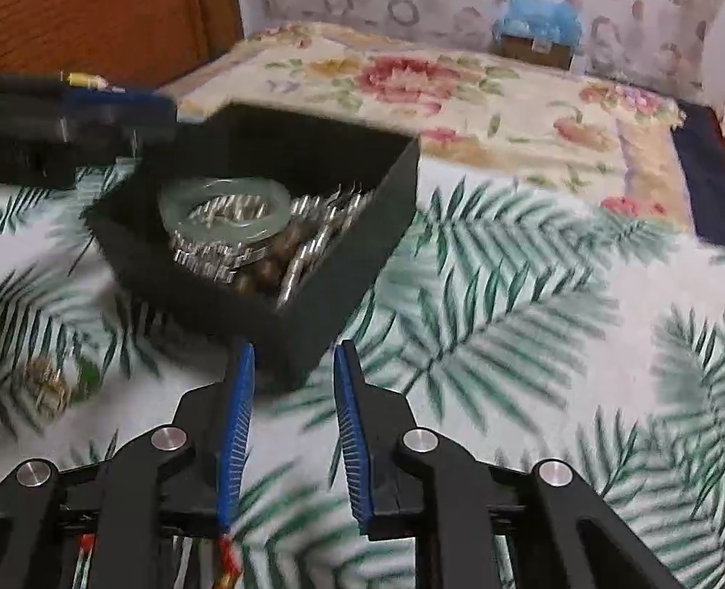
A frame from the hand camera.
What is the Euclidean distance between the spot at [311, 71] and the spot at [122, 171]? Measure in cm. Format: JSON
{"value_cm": 92.3}

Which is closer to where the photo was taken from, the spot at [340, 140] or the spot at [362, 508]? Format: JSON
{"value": "spot at [362, 508]"}

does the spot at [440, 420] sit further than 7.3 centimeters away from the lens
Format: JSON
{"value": true}

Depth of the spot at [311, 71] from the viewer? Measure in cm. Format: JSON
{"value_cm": 108.4}

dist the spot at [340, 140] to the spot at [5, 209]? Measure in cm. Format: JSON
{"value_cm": 29.6}

